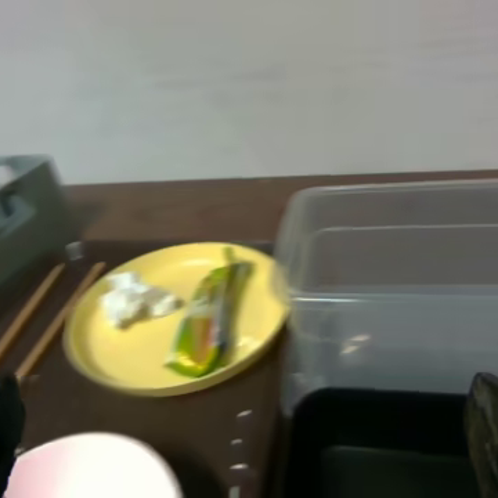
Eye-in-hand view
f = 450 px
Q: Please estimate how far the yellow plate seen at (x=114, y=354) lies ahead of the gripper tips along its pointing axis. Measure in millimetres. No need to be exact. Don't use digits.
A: two hundred fifteen millimetres
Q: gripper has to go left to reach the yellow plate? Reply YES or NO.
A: YES
